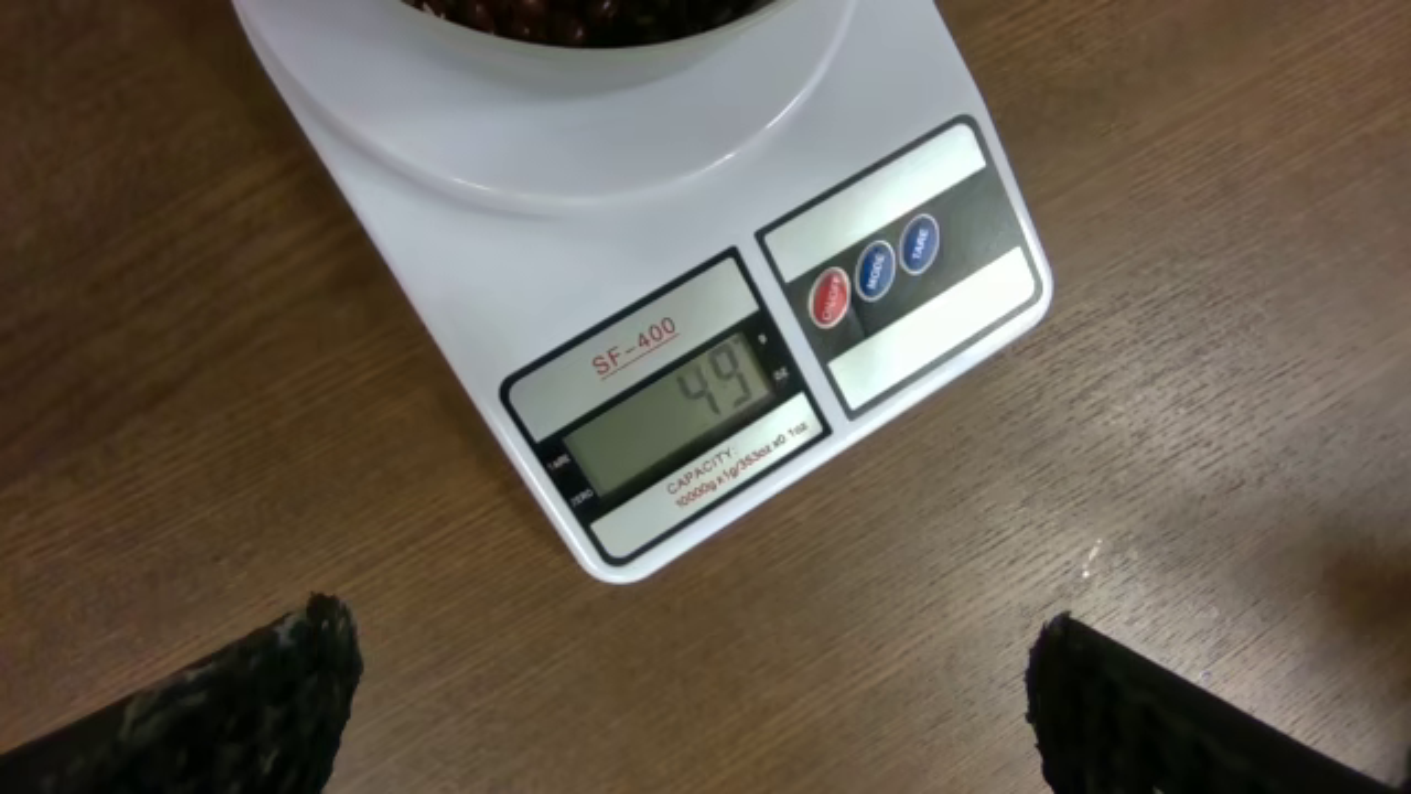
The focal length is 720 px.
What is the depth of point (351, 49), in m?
0.146
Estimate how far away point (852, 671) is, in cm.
21.0
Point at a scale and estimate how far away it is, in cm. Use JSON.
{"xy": [660, 243], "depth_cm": 17.3}
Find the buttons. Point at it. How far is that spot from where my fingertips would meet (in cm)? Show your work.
Where the fingertips would meet: at (700, 653), depth ≈ 9.5 cm
Buttons: at (876, 270), depth ≈ 18.7 cm
Forward = object depth - fingertip depth = 18.7 - 9.5 = 9.2 cm
Right of the fingertips ≈ 4.5 cm
Down from the fingertips ≈ -6.8 cm
Straight-line distance = √(forward² + right² + down²) = √(9.2² + 4.5² + (-6.8)²) = 12.3 cm
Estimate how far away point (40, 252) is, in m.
0.170
